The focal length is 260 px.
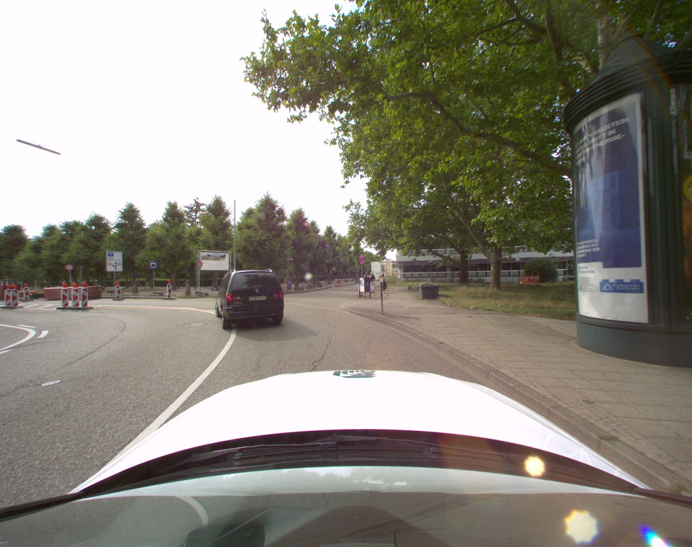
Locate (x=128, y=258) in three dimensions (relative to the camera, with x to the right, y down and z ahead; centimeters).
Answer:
(-2734, -158, 3186)

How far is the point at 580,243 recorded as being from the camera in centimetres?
466

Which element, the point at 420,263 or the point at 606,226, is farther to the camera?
the point at 420,263

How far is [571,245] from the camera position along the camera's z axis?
16.5ft

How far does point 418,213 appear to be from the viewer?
52.0 ft

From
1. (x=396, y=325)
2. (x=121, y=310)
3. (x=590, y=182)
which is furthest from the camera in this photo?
(x=121, y=310)

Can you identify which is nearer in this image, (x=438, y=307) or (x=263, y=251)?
(x=438, y=307)

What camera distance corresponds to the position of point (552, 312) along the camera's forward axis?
7.89 metres

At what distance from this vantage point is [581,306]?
464 cm

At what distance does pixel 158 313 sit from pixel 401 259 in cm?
3571

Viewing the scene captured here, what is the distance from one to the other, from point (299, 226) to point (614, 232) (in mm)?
30907

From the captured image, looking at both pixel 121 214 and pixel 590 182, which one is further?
pixel 121 214

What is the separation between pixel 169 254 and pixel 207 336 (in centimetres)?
2898

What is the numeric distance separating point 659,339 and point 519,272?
42.5m

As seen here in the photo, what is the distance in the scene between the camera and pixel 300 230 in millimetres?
33099

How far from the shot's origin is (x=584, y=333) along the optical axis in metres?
4.48

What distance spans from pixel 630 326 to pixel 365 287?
12.7 meters

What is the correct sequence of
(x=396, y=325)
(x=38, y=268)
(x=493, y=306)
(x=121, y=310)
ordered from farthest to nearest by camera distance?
(x=38, y=268)
(x=121, y=310)
(x=493, y=306)
(x=396, y=325)

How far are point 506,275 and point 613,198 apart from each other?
137ft

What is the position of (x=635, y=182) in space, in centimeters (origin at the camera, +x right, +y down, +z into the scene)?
(433, -135, 394)

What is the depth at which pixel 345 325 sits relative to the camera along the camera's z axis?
7.58 m

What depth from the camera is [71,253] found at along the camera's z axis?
3251 cm

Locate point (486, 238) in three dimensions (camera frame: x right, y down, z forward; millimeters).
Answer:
(3579, -865, 6825)
